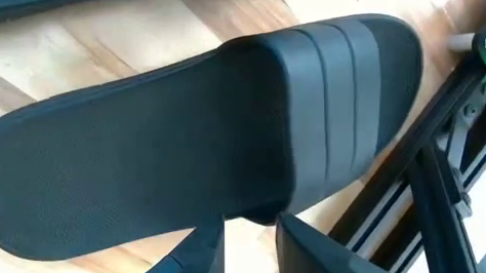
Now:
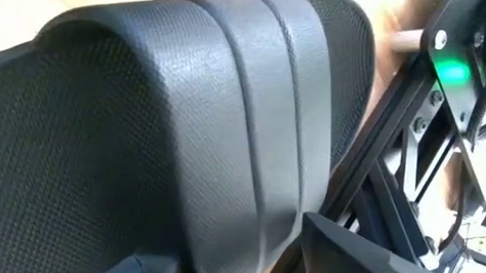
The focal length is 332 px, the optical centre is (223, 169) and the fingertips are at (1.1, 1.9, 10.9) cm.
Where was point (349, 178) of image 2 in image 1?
[408, 149]
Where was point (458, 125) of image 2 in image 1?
out of view
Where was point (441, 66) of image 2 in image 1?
out of view
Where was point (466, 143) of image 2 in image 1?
out of view
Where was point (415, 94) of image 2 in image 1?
[467, 86]
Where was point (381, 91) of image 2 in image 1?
[439, 83]
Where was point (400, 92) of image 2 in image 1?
[454, 84]
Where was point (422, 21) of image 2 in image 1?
[480, 23]
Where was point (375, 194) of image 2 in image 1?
[426, 163]
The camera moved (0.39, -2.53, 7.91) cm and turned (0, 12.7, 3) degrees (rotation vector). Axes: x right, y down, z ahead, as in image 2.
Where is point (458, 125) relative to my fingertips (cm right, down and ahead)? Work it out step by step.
In image 1: out of view, so can't triangulate
Depth ≈ 22.6 cm
Right of the camera ≈ 16.3 cm
Down from the camera ≈ -3.0 cm
From the fingertips = (right, down, depth) - fingertips = (16.3, -3.0, 22.6) - (1.1, 1.9, 10.9) = (15.2, -4.9, 11.7) cm
Would closing now pinch that exact spot? no
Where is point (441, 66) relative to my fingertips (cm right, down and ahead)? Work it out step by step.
In image 1: out of view, so can't triangulate
Depth ≈ 19.8 cm
Right of the camera ≈ 13.2 cm
Down from the camera ≈ -6.2 cm
From the fingertips = (right, down, depth) - fingertips = (13.2, -6.2, 19.8) - (1.1, 1.9, 10.9) = (12.1, -8.1, 8.9) cm
Would closing now pinch that exact spot? no
